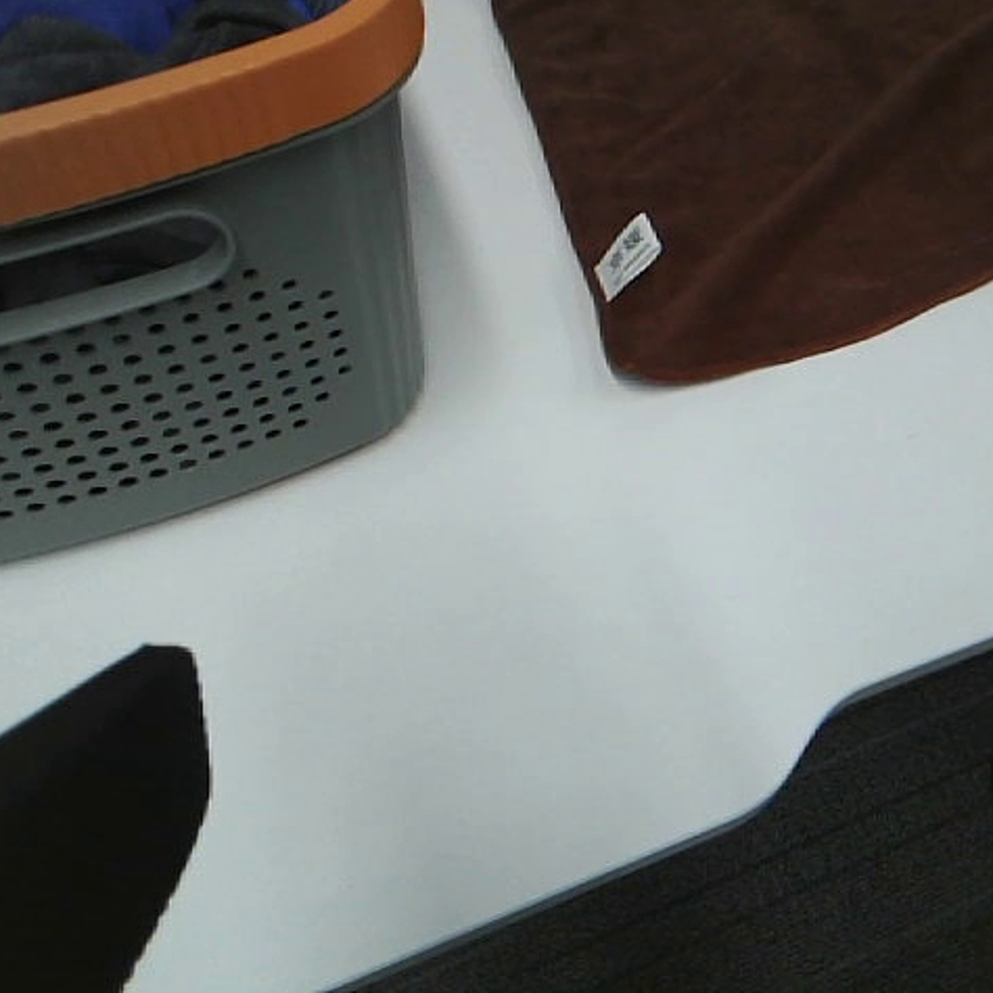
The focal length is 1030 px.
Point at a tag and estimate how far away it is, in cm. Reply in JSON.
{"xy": [628, 253], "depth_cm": 46.3}
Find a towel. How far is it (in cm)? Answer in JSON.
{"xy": [837, 157], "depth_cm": 51.5}
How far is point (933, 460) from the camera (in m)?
0.43
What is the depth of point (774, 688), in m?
0.37
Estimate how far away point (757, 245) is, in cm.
47.6
